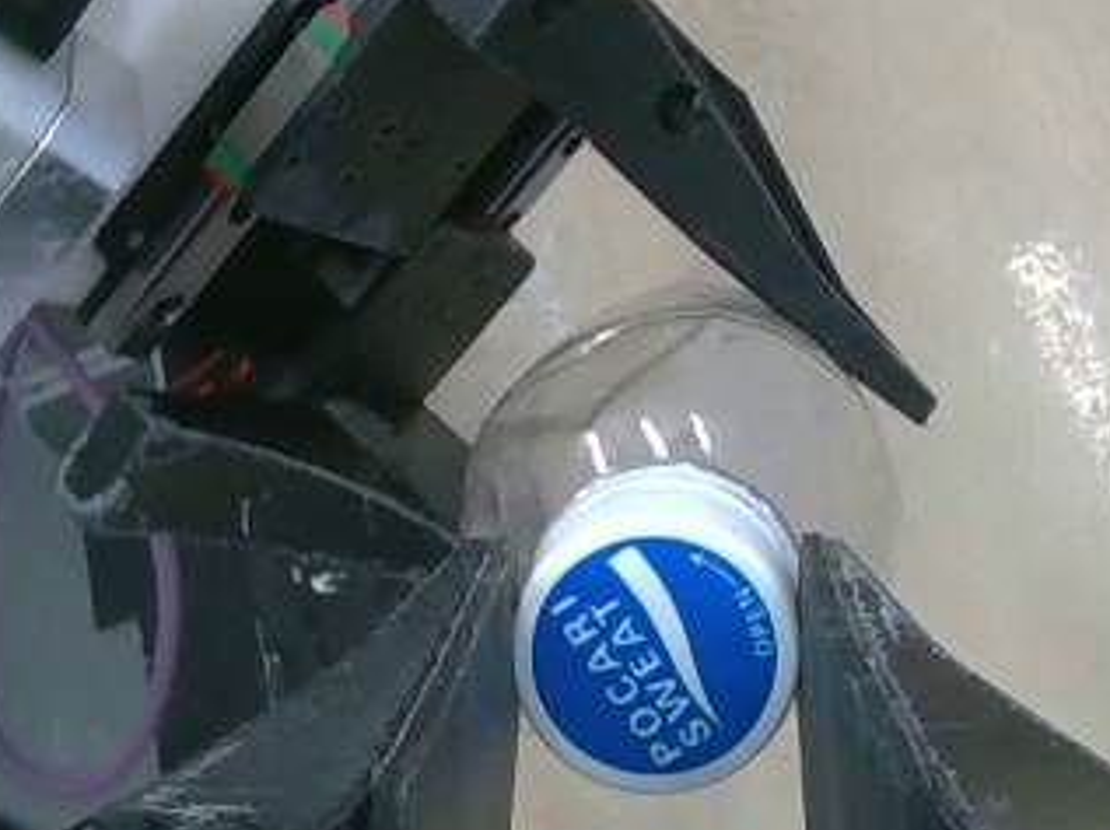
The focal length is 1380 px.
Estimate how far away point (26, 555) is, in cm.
53.1
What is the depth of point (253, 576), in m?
0.501
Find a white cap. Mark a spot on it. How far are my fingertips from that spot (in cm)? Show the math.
Where the fingertips would meet: at (662, 569), depth ≈ 14.9 cm
White cap: at (660, 593), depth ≈ 12.5 cm
Forward = object depth − fingertip depth = 12.5 − 14.9 = -2.4 cm
Right of the fingertips ≈ 0.0 cm
Down from the fingertips ≈ -0.1 cm
Distance = √(forward² + right² + down²) = √((-2.4)² + 0.0² + (-0.1)²) = 2.4 cm
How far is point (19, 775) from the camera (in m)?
0.497
